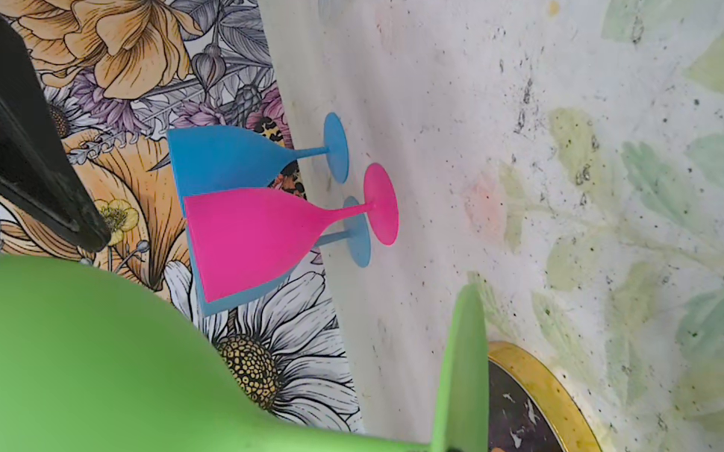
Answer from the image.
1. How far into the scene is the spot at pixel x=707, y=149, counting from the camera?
17.6 centimeters
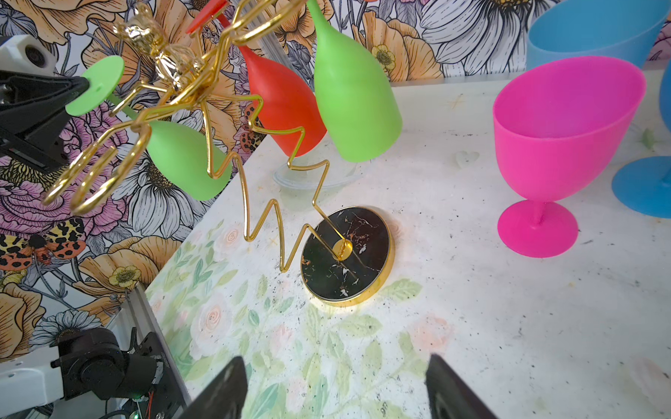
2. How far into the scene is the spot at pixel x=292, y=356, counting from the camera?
35.1 centimeters
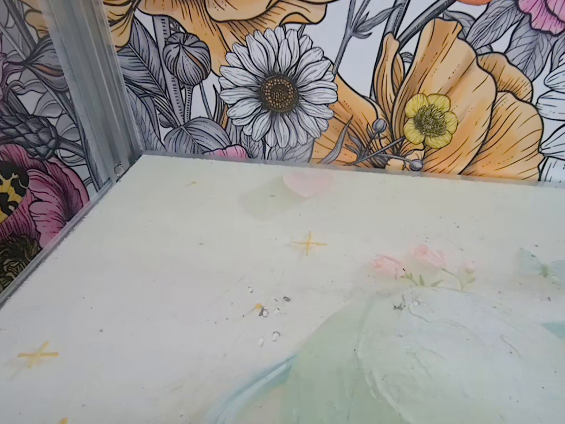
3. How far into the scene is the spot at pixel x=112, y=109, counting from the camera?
46.2 centimeters
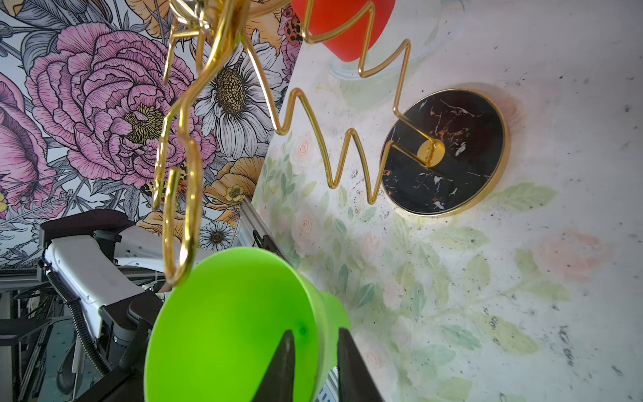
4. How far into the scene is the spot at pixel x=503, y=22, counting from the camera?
26.8 centimeters
